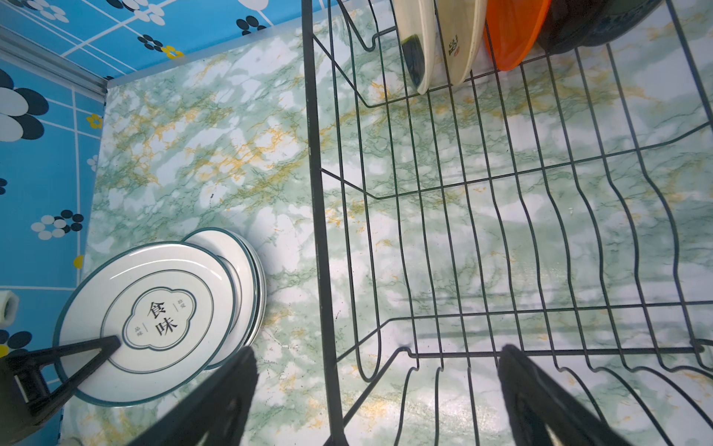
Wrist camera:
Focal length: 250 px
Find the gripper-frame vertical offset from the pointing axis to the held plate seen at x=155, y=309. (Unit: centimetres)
down by 17.5
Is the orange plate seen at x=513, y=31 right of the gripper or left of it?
right
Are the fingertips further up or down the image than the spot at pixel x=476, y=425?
up
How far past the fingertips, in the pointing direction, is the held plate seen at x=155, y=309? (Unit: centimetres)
19.5
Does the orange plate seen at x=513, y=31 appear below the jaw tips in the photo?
no
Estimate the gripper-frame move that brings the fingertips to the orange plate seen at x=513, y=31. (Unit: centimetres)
right by 13.7 / up by 13.3 / forward by 23.5
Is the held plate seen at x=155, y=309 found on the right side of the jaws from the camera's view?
no
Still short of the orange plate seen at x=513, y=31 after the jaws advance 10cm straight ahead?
yes
